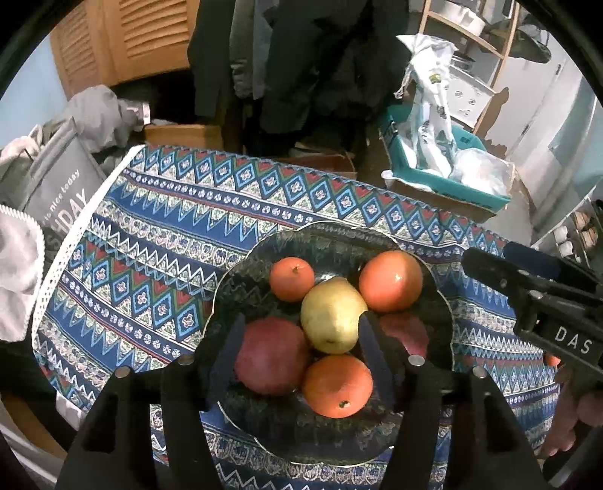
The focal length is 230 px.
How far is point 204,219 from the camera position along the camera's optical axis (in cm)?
28.5

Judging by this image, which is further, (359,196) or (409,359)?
(359,196)

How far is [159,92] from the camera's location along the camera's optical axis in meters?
0.578

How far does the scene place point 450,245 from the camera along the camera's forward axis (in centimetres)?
27.2

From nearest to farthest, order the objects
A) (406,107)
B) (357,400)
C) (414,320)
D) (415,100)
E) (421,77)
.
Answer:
(357,400)
(414,320)
(421,77)
(415,100)
(406,107)

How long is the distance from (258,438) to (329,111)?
616mm

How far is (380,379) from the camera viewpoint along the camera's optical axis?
0.079 metres

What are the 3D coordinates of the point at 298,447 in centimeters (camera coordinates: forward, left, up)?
(16.8, 0.2, -18.9)

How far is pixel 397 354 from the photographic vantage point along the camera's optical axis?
0.258 feet

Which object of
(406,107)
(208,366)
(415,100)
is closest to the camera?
(208,366)

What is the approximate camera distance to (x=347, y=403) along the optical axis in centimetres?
16.0

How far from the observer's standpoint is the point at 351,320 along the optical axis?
7.38 inches

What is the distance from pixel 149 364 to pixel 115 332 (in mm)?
62

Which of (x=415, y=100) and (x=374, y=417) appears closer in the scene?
(x=374, y=417)

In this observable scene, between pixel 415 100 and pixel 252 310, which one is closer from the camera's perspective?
pixel 252 310

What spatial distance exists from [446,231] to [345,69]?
1.356ft

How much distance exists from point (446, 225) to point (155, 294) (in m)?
0.401

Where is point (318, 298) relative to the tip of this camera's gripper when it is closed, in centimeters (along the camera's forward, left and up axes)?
(7.3, -1.7, -0.5)

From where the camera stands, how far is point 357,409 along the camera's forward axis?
16.5 cm

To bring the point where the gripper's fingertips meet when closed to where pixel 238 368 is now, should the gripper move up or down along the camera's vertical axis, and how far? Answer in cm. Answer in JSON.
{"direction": "down", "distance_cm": 5.8}

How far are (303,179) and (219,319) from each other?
0.694 feet

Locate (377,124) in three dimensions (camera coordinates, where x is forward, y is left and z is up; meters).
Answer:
(0.490, -0.193, 0.325)

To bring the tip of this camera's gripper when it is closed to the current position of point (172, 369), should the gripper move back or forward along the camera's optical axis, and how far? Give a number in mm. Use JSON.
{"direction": "back", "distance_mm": 64}

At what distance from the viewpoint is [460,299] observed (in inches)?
9.20

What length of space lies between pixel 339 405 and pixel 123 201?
380 mm

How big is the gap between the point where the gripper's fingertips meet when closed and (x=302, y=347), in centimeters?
6.6

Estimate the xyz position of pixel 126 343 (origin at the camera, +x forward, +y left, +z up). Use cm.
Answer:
(20.0, 20.3, -10.5)
